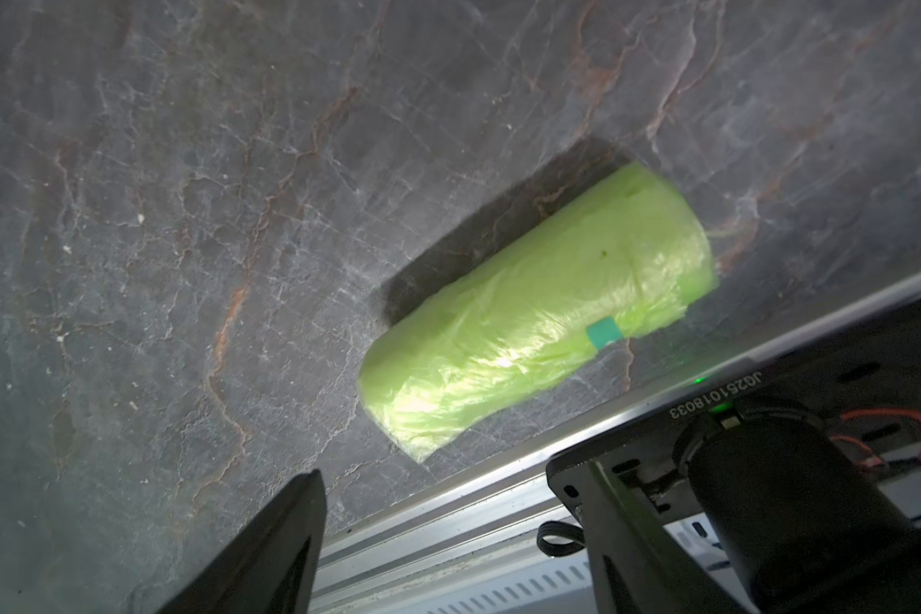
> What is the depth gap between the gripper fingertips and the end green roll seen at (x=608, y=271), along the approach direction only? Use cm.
5 centimetres
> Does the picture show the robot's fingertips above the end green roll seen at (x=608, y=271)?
no
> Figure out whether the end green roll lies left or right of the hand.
right
